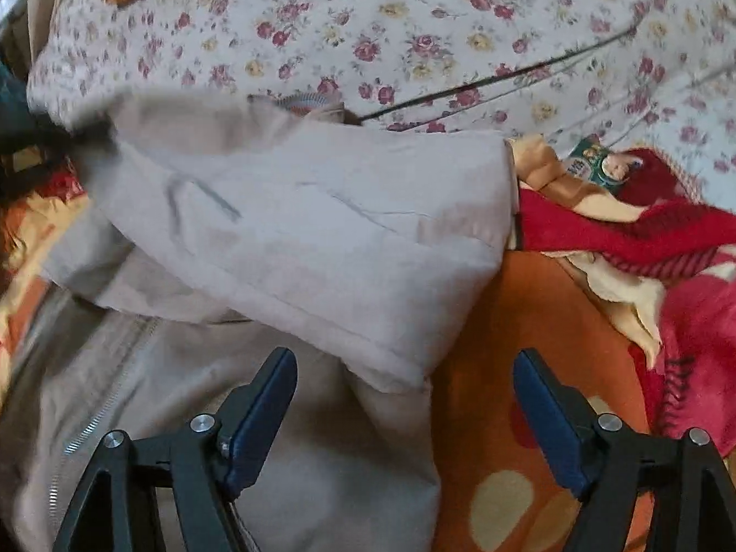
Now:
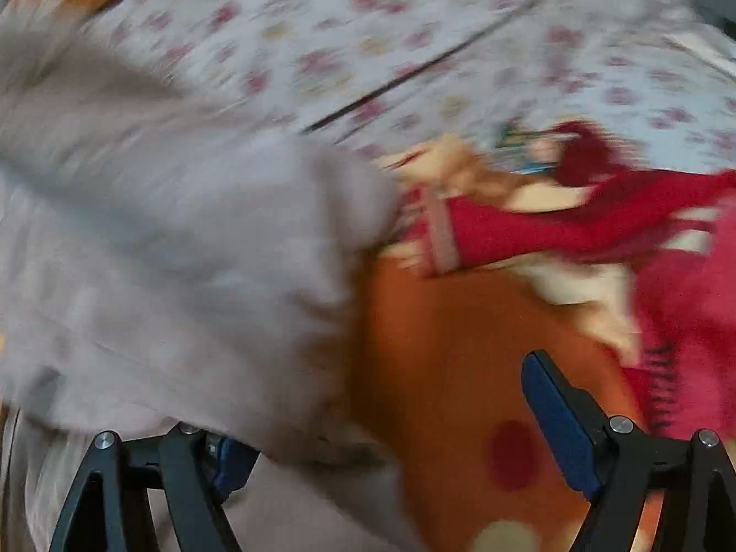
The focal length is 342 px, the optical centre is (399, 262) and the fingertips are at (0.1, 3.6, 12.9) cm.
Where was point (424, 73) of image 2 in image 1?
[521, 77]
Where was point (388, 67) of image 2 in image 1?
[490, 63]
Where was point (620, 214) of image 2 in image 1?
[666, 236]
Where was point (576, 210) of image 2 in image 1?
[630, 224]
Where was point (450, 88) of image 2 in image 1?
[542, 95]
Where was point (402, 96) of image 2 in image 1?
[498, 92]
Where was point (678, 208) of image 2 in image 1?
[718, 242]
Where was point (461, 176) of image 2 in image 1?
[540, 173]
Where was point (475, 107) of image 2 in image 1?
[561, 117]
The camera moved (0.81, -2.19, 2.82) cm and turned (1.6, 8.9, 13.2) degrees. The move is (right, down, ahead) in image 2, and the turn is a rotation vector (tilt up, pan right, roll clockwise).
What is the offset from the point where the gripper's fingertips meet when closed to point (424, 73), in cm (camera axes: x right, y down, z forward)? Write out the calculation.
Same point in image 1: (521, 77)
Lens distortion: too large to triangulate
Depth ≈ 28.7 cm
Right of the camera ≈ 2.4 cm
Down from the camera ≈ -17.9 cm
Offset = (right, down, depth) − fingertips = (2.4, -17.9, 28.7) − (0.1, 3.6, 12.9) = (2.3, -21.5, 15.8) cm
If I closed now, would that point be between the fingertips? no
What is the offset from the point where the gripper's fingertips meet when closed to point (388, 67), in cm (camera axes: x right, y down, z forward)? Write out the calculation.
Same point in image 1: (490, 63)
Lens distortion: too large to triangulate
Depth ≈ 28.3 cm
Right of the camera ≈ -1.0 cm
Down from the camera ≈ -18.4 cm
Offset = (right, down, depth) − fingertips = (-1.0, -18.4, 28.3) − (0.1, 3.6, 12.9) = (-1.1, -22.0, 15.4) cm
If I closed now, would that point be between the fingertips? no
